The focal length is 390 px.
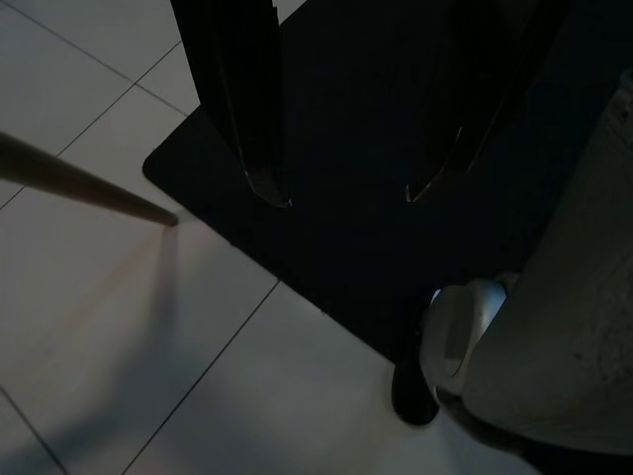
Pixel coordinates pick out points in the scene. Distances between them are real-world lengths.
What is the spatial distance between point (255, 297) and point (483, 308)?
373 mm

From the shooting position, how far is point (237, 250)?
60.4 centimetres

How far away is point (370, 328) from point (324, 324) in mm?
66

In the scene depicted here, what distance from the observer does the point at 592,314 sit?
96mm

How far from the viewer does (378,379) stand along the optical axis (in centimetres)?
54.3

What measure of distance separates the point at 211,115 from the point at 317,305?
51.5 cm

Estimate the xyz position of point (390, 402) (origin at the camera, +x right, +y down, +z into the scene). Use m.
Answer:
(0.100, 0.216, 0.535)

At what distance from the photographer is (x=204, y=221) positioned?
0.617 metres

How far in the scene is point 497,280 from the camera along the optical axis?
1.071ft

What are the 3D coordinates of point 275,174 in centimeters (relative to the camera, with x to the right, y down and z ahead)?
(-0.9, -1.5, 8.7)

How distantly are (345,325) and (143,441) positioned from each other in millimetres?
317

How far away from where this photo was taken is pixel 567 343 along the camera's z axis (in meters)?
0.108

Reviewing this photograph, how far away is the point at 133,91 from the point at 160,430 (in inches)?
22.67

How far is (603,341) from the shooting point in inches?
3.67

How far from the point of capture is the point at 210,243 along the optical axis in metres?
0.605

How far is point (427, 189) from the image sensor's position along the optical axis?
0.100 meters

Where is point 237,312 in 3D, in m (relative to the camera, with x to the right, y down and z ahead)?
(-0.115, 0.099, 0.574)
